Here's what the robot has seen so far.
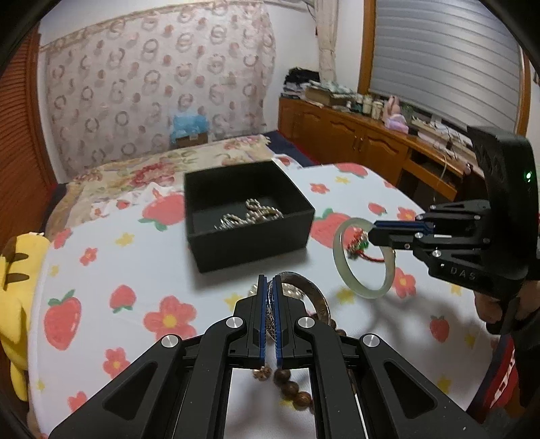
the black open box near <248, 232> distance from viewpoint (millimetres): 194
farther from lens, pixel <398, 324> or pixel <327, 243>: pixel <327, 243>
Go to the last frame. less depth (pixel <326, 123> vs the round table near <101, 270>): round table near <101, 270>
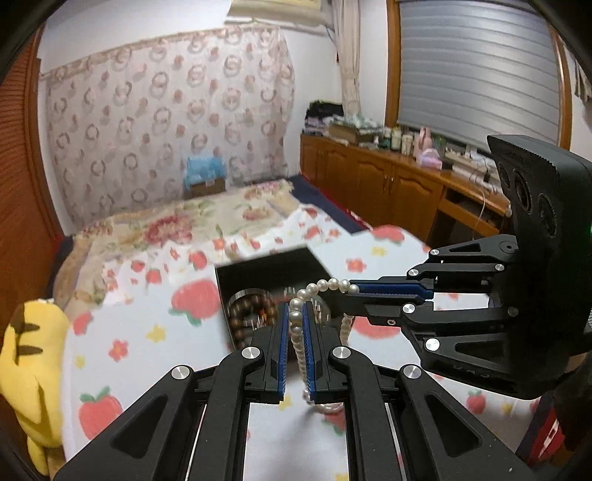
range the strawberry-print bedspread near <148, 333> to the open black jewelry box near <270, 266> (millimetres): 195
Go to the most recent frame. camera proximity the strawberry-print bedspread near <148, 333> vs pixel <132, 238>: strawberry-print bedspread near <148, 333>
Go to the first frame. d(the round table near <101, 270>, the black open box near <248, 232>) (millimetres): 200
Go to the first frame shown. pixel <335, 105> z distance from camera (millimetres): 1438
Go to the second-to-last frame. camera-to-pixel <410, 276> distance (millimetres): 216
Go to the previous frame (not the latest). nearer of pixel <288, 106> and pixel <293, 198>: pixel <293, 198>
